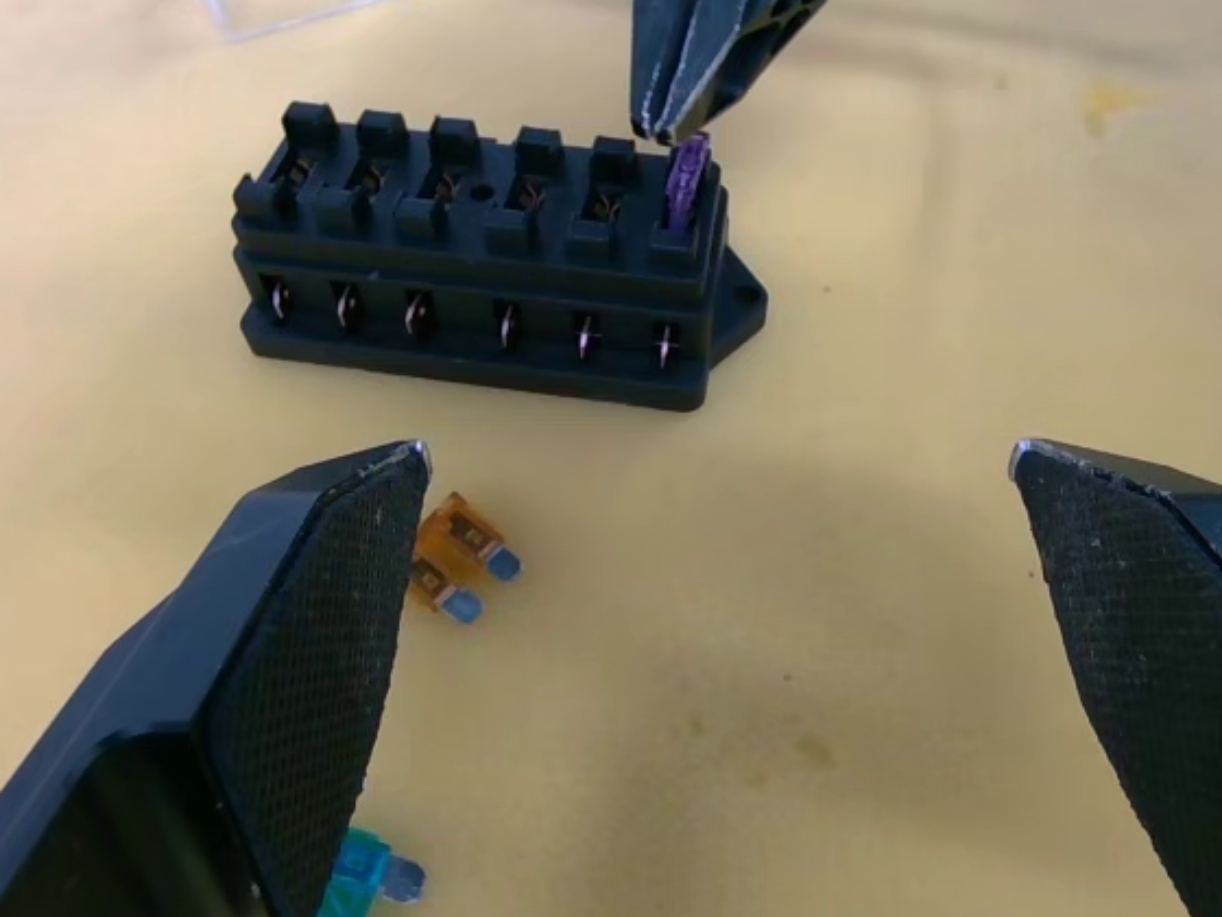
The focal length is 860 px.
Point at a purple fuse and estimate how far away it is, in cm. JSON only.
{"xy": [690, 182], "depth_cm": 15.5}
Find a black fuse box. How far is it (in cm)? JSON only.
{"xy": [492, 274], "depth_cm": 16.0}
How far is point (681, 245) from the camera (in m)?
0.15
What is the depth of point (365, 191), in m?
0.17
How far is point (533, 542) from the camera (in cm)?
15.3
